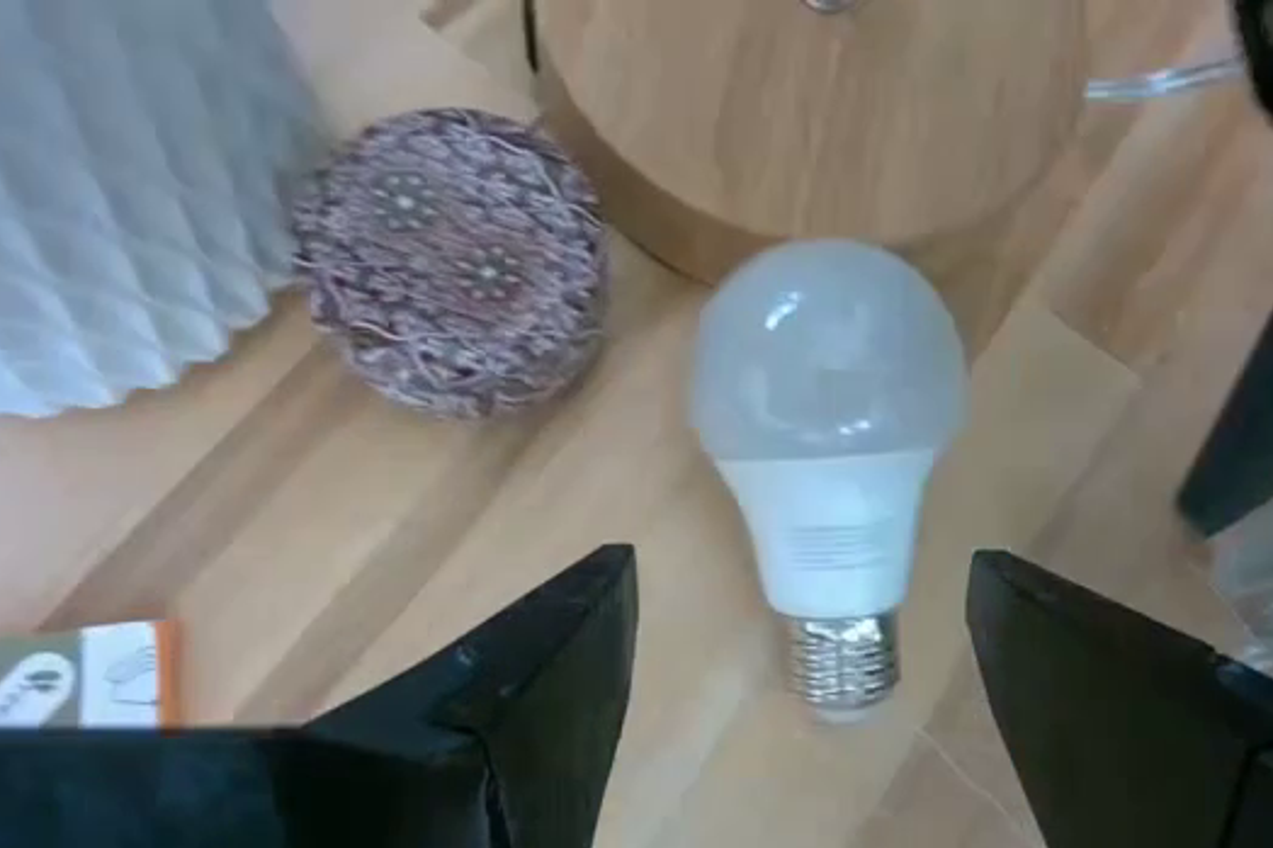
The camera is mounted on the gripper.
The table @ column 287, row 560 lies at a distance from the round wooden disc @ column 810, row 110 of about 160mm.
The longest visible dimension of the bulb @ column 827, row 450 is 85mm.
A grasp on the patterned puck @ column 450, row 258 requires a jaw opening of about 59mm.
